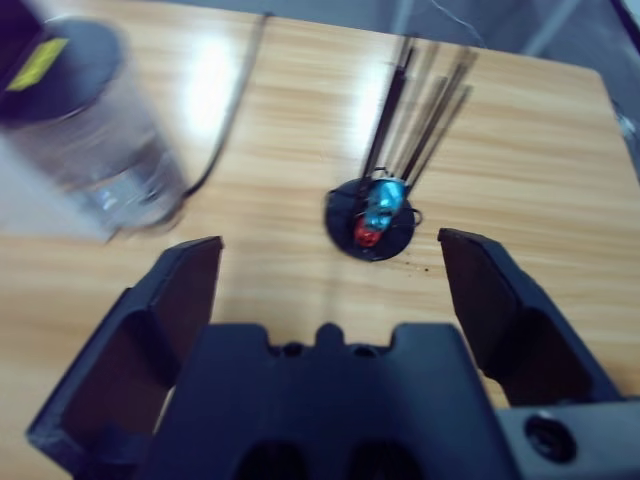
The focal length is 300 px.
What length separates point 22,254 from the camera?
12.15 inches

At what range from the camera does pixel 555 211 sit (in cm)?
38.7

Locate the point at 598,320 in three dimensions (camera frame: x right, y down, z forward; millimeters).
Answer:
(311, 76, 335)

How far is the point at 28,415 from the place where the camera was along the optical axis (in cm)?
25.5

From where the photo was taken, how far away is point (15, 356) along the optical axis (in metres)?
0.272

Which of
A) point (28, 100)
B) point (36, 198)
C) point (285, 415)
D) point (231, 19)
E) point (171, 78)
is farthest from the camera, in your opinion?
point (231, 19)

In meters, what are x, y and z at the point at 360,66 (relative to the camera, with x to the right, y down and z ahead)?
(0.050, -0.290, 0.458)

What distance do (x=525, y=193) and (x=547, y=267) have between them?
104 mm

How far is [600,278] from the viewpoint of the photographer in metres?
0.356

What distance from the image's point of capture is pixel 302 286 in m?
0.322

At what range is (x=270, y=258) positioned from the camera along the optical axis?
13.04 inches

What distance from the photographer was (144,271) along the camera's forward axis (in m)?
0.314

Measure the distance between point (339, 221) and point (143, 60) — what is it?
0.385 meters

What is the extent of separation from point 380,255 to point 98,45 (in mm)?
296

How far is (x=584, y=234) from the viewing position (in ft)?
1.240

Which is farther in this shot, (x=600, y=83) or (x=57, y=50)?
(x=600, y=83)

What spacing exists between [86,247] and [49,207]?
0.238ft

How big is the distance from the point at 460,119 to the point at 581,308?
294mm

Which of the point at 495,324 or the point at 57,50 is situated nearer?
the point at 495,324

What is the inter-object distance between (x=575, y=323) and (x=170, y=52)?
2.132 ft

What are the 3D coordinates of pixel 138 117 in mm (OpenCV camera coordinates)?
(-149, -107, 232)

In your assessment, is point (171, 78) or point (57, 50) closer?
point (57, 50)

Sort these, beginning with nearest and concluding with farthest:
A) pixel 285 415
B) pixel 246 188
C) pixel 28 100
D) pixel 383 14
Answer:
pixel 285 415, pixel 28 100, pixel 246 188, pixel 383 14
